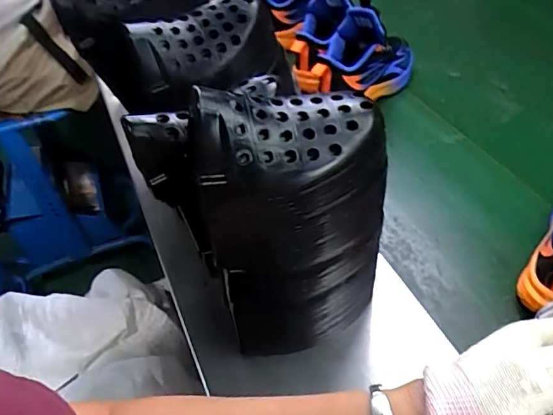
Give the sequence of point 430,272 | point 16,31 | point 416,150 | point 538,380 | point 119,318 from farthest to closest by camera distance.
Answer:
point 16,31 → point 416,150 → point 119,318 → point 430,272 → point 538,380

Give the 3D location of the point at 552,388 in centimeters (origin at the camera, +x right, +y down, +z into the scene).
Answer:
(12.0, 7.9, 20.6)

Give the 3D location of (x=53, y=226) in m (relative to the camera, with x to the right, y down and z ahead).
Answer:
(-0.635, 0.053, 1.396)

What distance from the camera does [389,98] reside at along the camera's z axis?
0.810m

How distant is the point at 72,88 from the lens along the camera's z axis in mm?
1206

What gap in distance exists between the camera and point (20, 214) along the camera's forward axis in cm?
136.9

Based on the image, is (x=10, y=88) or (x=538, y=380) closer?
(x=538, y=380)

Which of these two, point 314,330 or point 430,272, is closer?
point 314,330

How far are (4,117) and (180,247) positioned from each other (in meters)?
0.610

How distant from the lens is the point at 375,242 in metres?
0.450

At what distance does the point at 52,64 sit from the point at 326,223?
1.005 metres

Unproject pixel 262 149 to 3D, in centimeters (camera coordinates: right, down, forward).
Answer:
(-1.0, -4.2, 35.0)

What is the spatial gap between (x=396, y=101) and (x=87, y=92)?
0.768 meters

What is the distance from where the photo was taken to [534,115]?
2.493 ft

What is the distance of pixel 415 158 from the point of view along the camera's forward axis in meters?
0.693

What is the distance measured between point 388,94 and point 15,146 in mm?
926

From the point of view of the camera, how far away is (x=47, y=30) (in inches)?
44.33

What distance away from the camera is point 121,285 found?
75.5 centimetres

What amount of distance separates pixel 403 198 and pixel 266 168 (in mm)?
336

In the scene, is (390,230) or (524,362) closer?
(524,362)

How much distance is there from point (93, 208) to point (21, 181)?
33.4cm

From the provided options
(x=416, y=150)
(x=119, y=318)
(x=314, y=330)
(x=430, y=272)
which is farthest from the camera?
(x=416, y=150)

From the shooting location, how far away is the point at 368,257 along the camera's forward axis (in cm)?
45.2
